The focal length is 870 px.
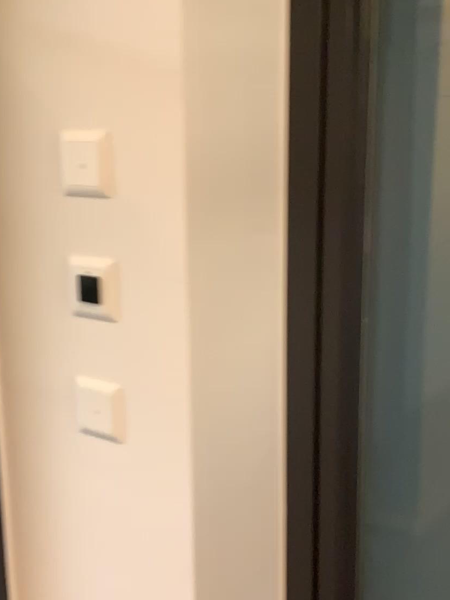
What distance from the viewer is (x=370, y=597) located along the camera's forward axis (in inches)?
113

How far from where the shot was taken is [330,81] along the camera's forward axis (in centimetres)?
127

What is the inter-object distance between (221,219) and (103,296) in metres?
0.20

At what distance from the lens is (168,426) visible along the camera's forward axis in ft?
3.97

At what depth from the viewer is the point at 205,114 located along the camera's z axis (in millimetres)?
1168

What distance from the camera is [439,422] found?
3.30 m

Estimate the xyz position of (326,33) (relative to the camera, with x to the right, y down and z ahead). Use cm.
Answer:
(14, -38, 125)

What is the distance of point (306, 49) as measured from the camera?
125cm

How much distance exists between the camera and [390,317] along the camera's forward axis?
9.67 feet

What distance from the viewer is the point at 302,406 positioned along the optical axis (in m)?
1.37

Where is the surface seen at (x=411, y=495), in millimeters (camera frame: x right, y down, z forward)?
(708, 742, 3306)

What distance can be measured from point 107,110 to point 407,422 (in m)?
2.30

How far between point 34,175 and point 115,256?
22cm

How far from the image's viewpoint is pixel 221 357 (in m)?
1.24

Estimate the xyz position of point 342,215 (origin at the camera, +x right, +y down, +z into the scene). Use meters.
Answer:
(0.17, -0.12, 1.29)
